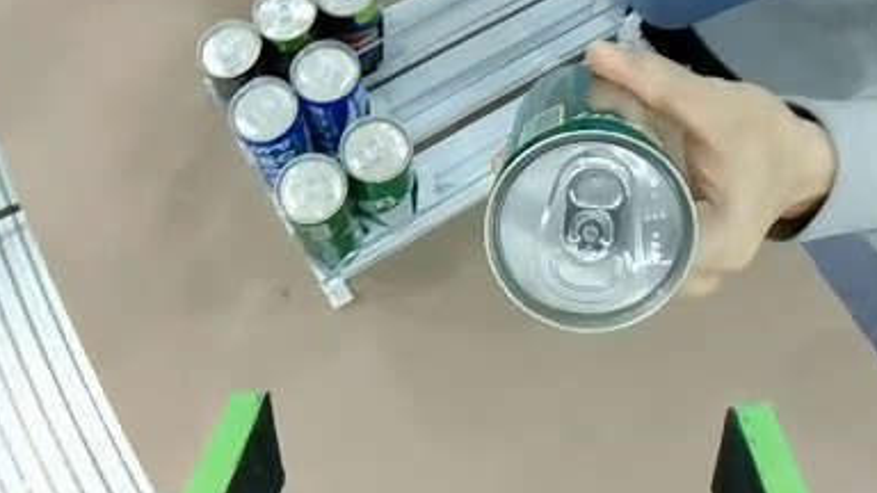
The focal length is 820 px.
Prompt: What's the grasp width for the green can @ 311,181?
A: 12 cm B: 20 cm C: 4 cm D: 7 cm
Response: C

